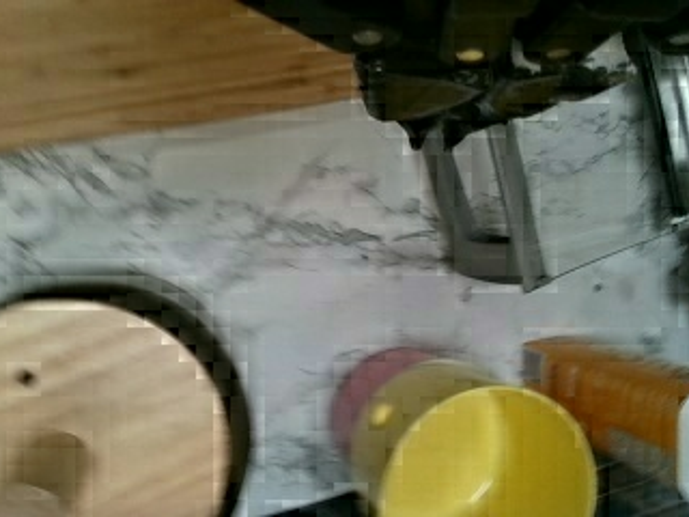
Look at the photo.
Depth to the wooden lid at [46, 421], please.
Around 26.9 cm
Q: distance between pixel [627, 246] and the wooden lid at [46, 421]?
Around 42.4 cm
Pixel [502, 479] — depth?
Around 38.9 cm
Guess how far pixel [336, 203] is from the lens.
Around 46.2 cm
Between pixel [588, 311] and pixel [336, 203], what's the distance?
Around 20.9 cm
Estimate the camera's range to pixel [470, 384].
Around 32.6 cm
